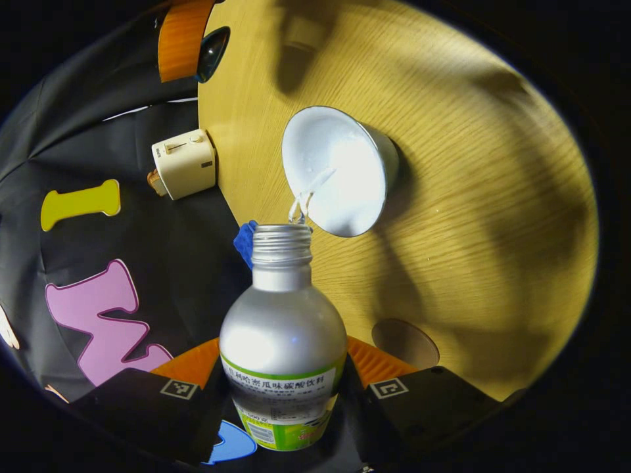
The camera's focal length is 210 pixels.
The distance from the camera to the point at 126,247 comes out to 0.346 m.
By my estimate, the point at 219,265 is 0.438 m from the camera.
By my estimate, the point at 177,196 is 0.447 m from the camera.
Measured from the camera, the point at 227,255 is 0.456 m away.
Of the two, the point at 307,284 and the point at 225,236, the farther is the point at 225,236.
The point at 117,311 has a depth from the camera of 0.257 m.
